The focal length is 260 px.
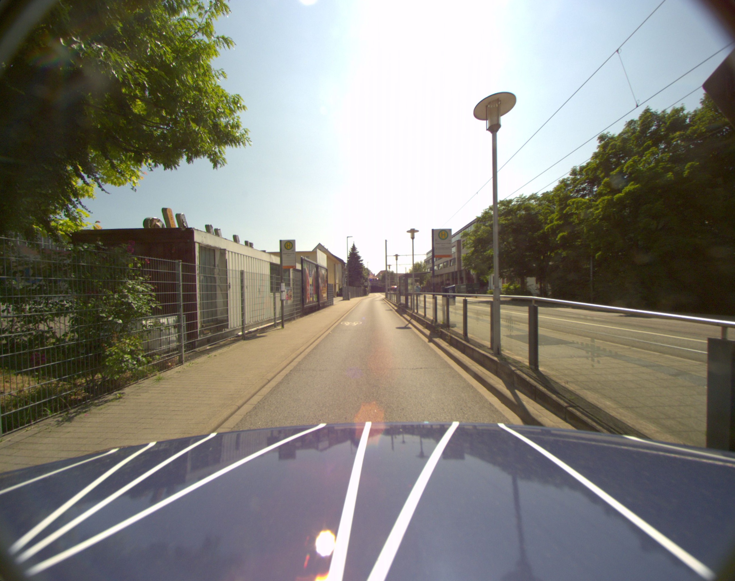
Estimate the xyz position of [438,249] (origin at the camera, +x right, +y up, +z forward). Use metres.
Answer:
(2.75, 1.74, 10.25)

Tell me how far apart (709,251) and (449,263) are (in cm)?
6250

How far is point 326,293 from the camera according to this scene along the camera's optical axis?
2087cm

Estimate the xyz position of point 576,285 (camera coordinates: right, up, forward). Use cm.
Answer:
(1666, 64, 2075)

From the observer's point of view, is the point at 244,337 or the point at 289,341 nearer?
the point at 244,337

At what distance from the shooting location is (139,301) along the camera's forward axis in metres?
4.05

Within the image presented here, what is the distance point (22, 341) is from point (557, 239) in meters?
28.9

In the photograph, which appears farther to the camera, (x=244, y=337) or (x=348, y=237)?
(x=348, y=237)

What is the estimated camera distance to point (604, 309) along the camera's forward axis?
58.1ft

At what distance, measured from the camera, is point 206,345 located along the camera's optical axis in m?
6.71

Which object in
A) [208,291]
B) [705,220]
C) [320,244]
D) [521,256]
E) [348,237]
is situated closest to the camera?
[208,291]

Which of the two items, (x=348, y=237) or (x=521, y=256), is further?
(x=348, y=237)

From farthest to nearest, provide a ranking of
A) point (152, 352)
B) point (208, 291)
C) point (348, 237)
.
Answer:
point (348, 237) > point (208, 291) > point (152, 352)

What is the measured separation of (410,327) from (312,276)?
7.62 metres

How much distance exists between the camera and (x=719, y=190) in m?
15.7

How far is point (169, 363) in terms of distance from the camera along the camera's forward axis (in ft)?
18.3

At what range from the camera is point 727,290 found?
15654 mm

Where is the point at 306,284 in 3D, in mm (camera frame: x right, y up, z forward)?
(-3532, 493, 14501)

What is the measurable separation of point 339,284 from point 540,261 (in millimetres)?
38847

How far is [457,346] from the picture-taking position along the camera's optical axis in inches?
239

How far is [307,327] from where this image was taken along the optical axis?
11.1m

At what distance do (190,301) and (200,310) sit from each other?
1.30 metres

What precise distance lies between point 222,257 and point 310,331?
4236mm
